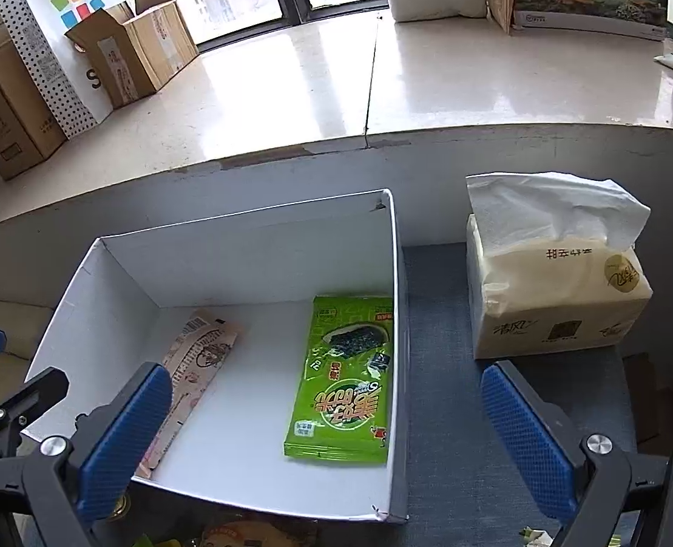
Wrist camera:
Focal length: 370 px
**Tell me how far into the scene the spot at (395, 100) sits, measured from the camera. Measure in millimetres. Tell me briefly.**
It's about 324 mm away.

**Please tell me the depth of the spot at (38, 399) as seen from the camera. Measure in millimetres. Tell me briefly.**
Close to 135 mm.

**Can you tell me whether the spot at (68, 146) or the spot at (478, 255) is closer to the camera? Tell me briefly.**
the spot at (478, 255)

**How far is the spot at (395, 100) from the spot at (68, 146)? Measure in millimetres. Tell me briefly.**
Estimated: 660 mm.

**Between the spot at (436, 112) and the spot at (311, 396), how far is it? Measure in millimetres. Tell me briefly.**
Somewhere around 259 mm.

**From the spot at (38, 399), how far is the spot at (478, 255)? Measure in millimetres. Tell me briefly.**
Straight line: 287 mm.

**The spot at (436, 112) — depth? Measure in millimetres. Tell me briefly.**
294 mm, roughly.

